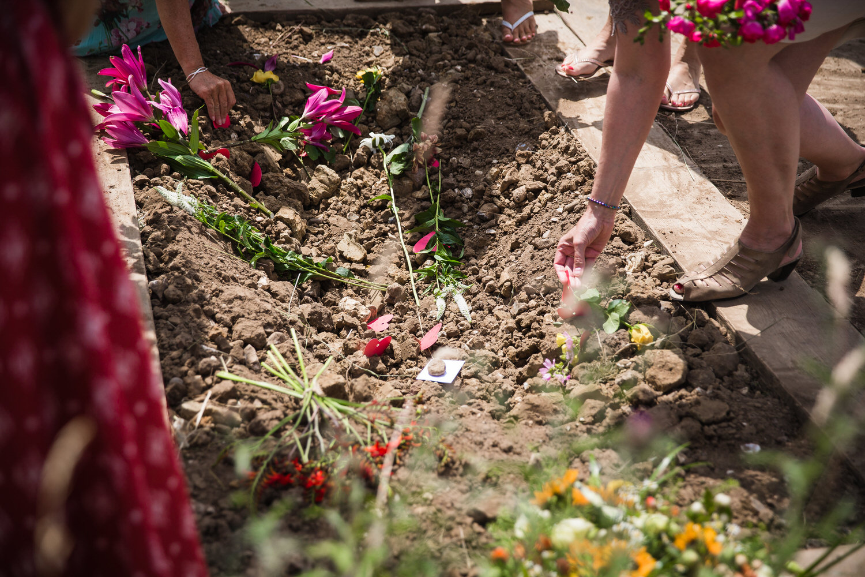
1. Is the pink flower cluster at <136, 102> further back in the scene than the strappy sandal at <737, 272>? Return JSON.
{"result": true}
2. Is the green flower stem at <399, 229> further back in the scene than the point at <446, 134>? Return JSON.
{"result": false}
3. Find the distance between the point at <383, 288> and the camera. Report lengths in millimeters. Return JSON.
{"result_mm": 1345}
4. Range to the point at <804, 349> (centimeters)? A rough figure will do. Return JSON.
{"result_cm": 108}
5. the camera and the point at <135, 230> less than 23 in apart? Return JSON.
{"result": false}
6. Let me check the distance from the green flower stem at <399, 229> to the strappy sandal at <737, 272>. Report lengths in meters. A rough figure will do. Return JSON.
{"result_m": 0.63}
